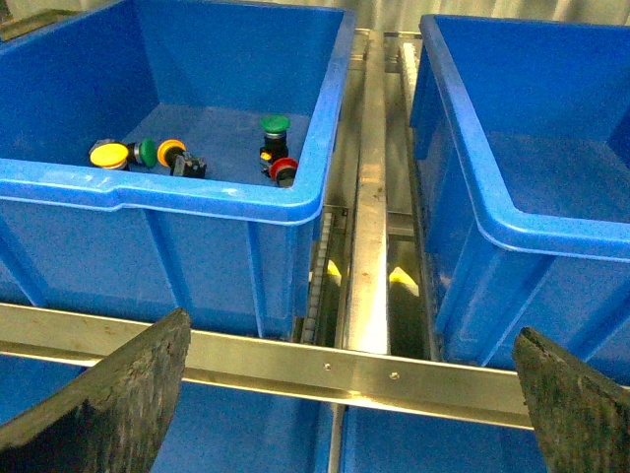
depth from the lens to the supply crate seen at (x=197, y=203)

0.225 m

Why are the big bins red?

They aren't red; they're blue.

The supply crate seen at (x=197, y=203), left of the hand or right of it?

left

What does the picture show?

Two blue bins sit on a metal frame, one holding a few small colourful objects, with dark gripper fingers at the lower edges.

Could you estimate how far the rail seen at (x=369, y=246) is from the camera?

0.381 m

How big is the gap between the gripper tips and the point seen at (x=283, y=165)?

0.442 m

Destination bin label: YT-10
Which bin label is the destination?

The destination bin label is YT-10.

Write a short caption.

A robot gripper's view of blue bins separated by a metal frame.

